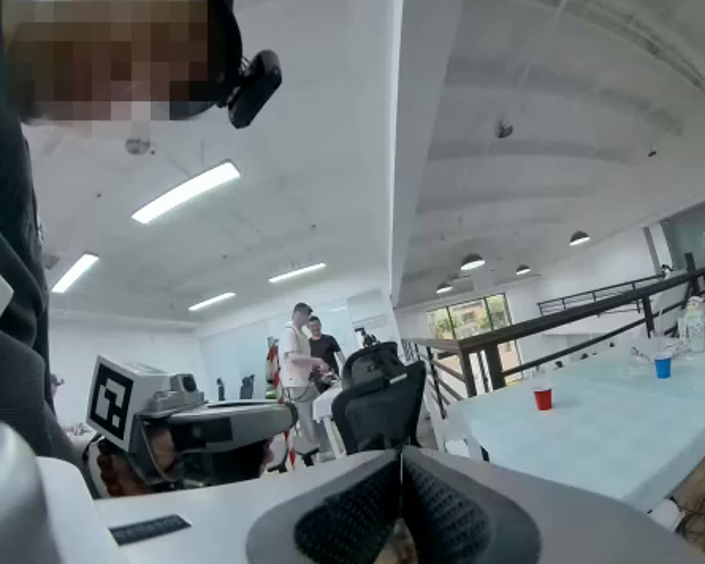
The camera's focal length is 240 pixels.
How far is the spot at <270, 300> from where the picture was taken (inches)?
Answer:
257.4 inches
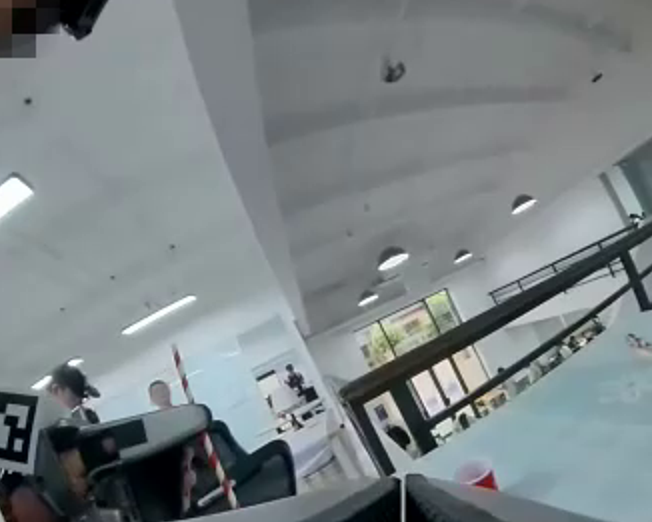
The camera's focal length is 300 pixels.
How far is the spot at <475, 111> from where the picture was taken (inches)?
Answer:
162.1 inches
